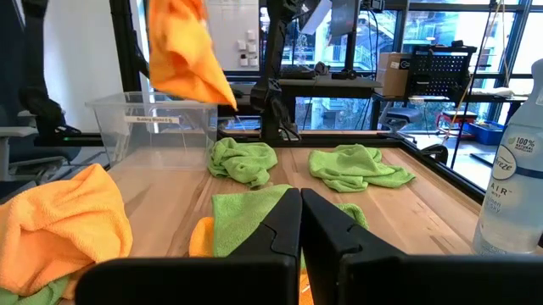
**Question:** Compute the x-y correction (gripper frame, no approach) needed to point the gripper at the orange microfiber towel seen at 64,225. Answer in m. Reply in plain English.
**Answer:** Aligning the claw with the orange microfiber towel seen at 64,225 in the gripper frame takes 0.236 meters to the left and 0.119 meters down.

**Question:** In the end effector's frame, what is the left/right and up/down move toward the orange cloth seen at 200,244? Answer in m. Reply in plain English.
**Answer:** The sideways and vertical offset from the gripper's axis to the orange cloth seen at 200,244 is 0.108 meters to the left and 0.176 meters down.

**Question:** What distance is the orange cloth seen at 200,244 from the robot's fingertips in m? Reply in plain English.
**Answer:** Straight-line range from the fingertips to the orange cloth seen at 200,244: 0.281 meters.

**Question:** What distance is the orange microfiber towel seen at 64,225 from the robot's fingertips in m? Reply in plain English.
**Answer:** Straight-line range from the fingertips to the orange microfiber towel seen at 64,225: 0.303 meters.

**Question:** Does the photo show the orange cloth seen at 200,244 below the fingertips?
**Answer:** Yes.

